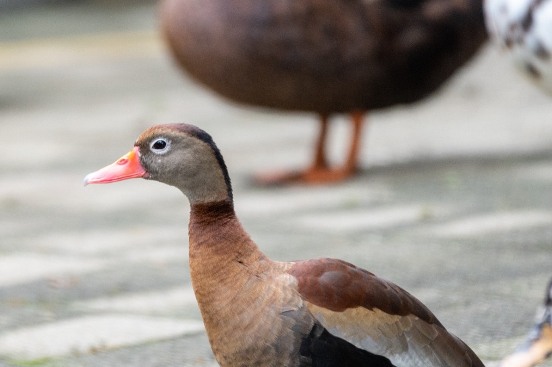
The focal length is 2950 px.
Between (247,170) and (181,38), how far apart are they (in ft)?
3.63

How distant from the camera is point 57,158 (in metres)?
15.9

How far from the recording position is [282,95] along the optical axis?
1394 cm

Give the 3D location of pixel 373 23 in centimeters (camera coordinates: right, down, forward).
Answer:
(46, -75, 1375)

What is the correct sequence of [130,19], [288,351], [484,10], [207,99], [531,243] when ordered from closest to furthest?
1. [288,351]
2. [531,243]
3. [484,10]
4. [207,99]
5. [130,19]

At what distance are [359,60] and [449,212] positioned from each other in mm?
1457

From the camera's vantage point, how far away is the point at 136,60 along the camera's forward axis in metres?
23.2

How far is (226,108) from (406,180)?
16.9 ft

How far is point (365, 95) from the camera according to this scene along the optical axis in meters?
14.0

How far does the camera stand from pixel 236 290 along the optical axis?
6.02 metres

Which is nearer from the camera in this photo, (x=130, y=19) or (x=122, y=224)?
(x=122, y=224)

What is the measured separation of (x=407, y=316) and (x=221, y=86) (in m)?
8.09

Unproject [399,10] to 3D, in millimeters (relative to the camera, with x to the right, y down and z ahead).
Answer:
(579, -814, 13871)

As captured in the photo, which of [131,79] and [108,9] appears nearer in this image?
[131,79]

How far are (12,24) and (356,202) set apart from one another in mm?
14211

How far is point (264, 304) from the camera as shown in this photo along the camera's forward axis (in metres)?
5.98

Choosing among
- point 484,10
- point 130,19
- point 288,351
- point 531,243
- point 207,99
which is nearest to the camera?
point 288,351

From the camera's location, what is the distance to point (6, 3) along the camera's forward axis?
2833 cm

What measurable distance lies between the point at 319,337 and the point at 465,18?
8.18 meters

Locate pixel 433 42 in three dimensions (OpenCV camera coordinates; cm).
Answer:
(75, -67, 1397)

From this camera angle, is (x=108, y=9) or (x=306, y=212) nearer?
(x=306, y=212)

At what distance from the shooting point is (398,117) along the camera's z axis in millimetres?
18319

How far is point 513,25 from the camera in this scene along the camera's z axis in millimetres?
10609
